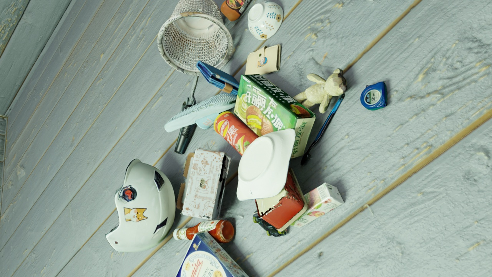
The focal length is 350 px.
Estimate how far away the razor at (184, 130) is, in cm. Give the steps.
Edges: (191, 105), (181, 154)
Real size parallel to the image plane ~ 16.2 cm
Size in the image = sqrt((191 - 181)**2 + (154 - 105)**2) = 50 px
Depth = focal length * real size / size in the image = 350 * 16.2 / 50 = 113.4 cm
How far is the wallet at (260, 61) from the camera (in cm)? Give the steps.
Edges: (246, 60), (280, 60)
Real size parallel to the image plane ~ 9.6 cm
Size in the image = 280 - 246 = 34 px
Depth = focal length * real size / size in the image = 350 * 9.6 / 34 = 98.8 cm
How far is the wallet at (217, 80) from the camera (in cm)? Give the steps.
Edges: (196, 67), (238, 88)
Real size parallel to the image plane ~ 13.5 cm
Size in the image = sqrt((238 - 196)**2 + (88 - 67)**2) = 47 px
Depth = focal length * real size / size in the image = 350 * 13.5 / 47 = 100.5 cm
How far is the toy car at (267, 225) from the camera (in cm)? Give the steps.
Edges: (252, 215), (285, 234)
Real size parallel to the image plane ~ 8.6 cm
Size in the image = sqrt((285 - 252)**2 + (234 - 215)**2) = 38 px
Depth = focal length * real size / size in the image = 350 * 8.6 / 38 = 79.2 cm
